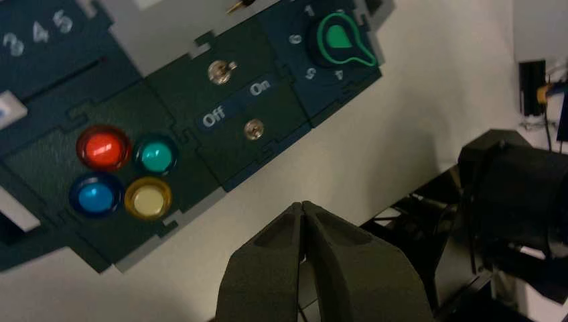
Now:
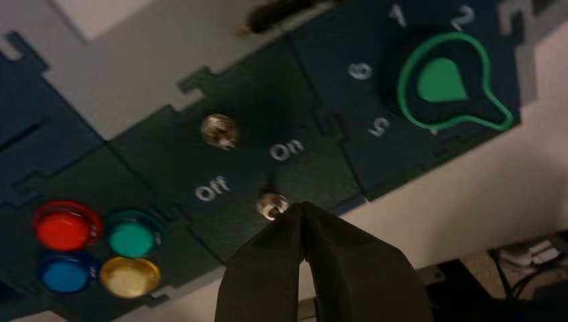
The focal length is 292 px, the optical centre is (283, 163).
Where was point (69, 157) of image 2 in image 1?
[115, 88]
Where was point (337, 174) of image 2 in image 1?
[291, 106]
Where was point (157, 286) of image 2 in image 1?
[168, 210]
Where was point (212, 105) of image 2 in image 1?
[215, 55]
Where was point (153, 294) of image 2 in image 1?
[164, 221]
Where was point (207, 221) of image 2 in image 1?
[210, 144]
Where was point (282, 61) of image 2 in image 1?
[253, 30]
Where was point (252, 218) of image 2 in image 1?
[241, 140]
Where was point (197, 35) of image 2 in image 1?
[207, 12]
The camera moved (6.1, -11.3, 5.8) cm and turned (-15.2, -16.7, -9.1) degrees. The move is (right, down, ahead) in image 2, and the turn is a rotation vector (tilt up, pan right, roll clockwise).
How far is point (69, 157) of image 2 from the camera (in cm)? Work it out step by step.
Same point in image 1: (115, 88)
Lens distortion: small
With the camera's turn undone = (115, 88) rotated by (15.2, 16.7, 9.1) degrees = (222, -9)
Parallax in y = -9 - 157 = -166 px
Pixels from centre = -9 - 163 = -172 px
Depth = (focal length * move down - pixels from centre * move ahead) / parallax = (292 * (-11.3) - (-172) * 5.8) / (-166) = (-3299.6 - (-997.6)) / (-166) = -2302 / (-166) = 13.9 cm
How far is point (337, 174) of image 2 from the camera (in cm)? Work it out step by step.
Same point in image 1: (291, 106)
Lens distortion: small
With the camera's turn undone = (291, 106) rotated by (15.2, 16.7, 9.1) degrees = (402, 22)
Parallax in y = 22 - 174 = -152 px
Pixels from centre = 22 - 163 = -141 px
Depth = (focal length * move down - pixels from centre * move ahead) / parallax = (292 * (-11.3) - (-141) * 5.8) / (-152) = (-3299.6 - (-817.8)) / (-152) = -2481.8 / (-152) = 16.3 cm
